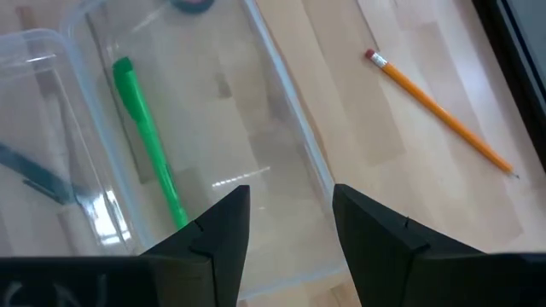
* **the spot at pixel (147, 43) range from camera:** 21.8 centimetres
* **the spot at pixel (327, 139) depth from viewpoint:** 23.6 centimetres
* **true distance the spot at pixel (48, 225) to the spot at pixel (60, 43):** 13.3 centimetres
